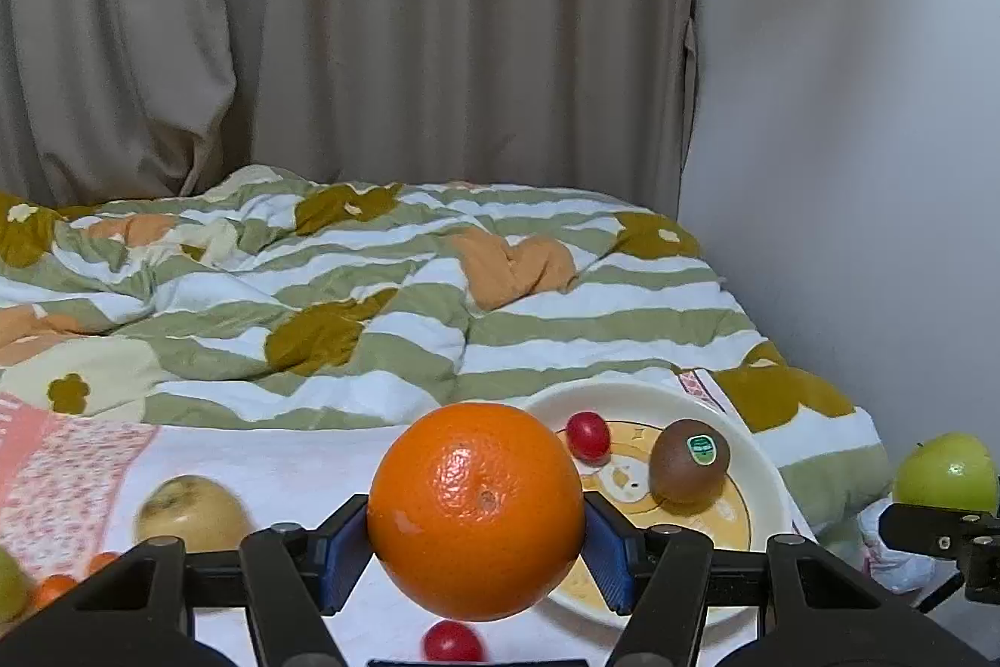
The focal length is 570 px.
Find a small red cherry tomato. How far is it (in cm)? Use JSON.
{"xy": [586, 438], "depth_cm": 37.3}
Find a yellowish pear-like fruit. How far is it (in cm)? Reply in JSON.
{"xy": [192, 509], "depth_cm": 26.7}
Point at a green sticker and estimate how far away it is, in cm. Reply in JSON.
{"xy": [701, 449], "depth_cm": 33.7}
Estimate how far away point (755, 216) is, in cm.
104.5
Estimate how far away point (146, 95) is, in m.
1.00
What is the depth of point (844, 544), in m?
0.60
